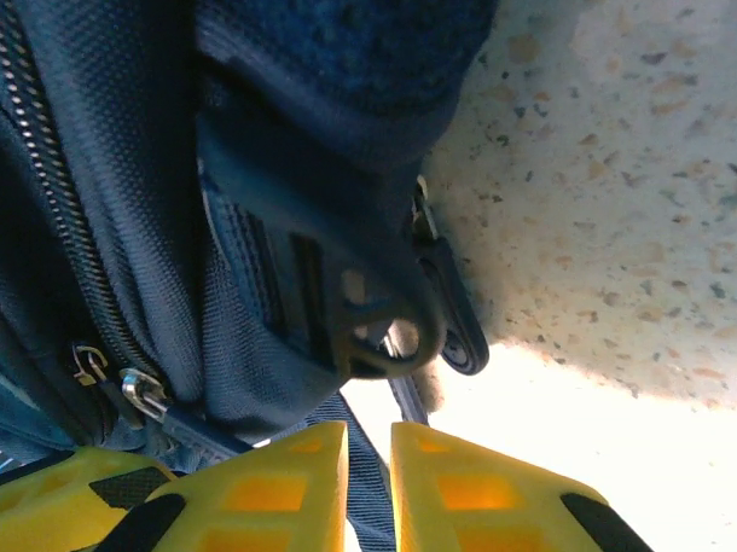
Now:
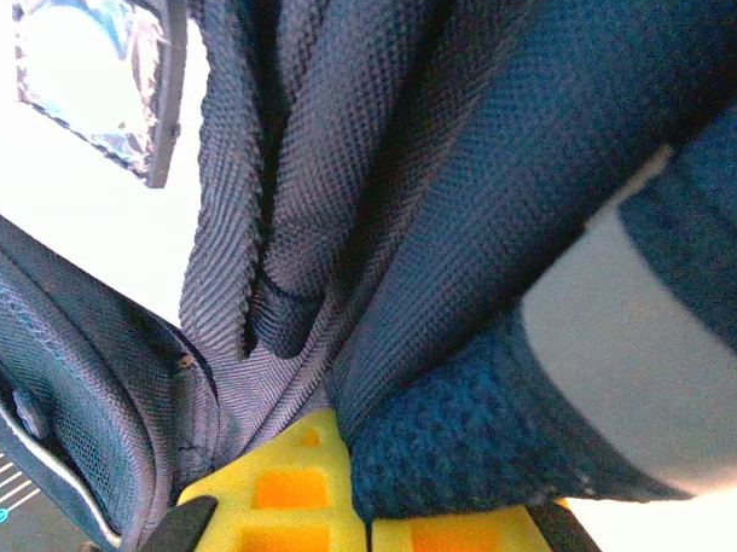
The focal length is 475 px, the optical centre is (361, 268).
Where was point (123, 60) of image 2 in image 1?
out of view
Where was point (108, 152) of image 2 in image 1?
out of view
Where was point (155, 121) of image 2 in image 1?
out of view
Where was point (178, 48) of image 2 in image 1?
out of view
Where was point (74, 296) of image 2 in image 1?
out of view
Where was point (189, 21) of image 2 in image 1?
out of view
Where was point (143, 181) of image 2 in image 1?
out of view
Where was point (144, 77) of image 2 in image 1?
out of view
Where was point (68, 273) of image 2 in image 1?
out of view
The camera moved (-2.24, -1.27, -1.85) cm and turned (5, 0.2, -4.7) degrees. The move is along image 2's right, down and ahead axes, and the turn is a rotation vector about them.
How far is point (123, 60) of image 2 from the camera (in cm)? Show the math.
In image 1: out of view, so can't triangulate
Depth ≈ 8.0 cm
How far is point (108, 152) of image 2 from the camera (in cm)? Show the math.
In image 1: out of view, so can't triangulate
Depth ≈ 8.9 cm
